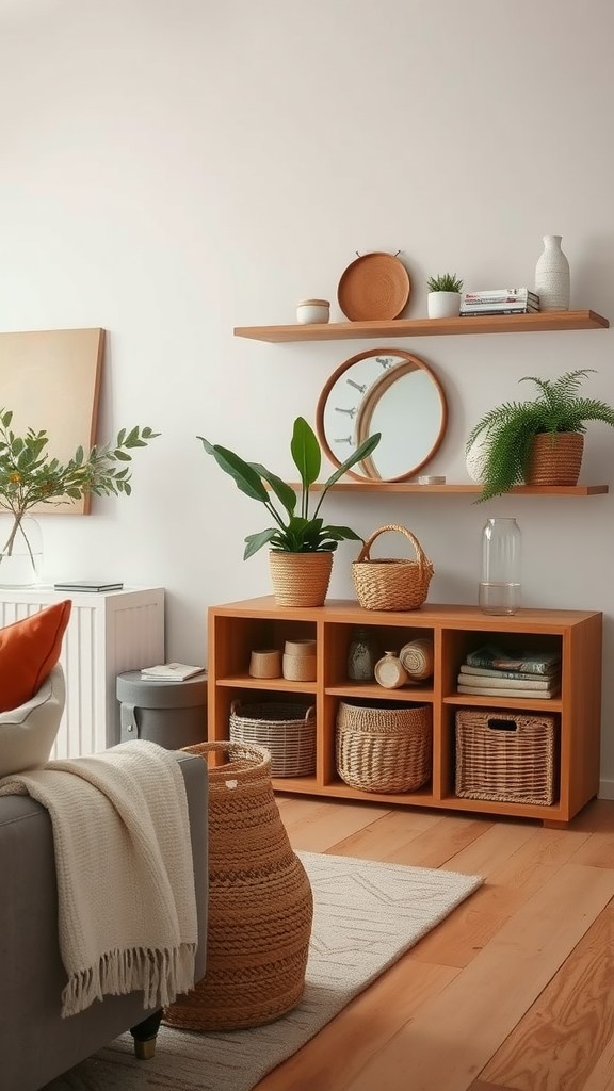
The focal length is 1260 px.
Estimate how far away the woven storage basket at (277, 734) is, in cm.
418.8
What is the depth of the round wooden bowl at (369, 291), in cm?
433.6
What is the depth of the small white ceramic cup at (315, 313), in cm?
430.9
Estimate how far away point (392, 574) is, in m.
4.039
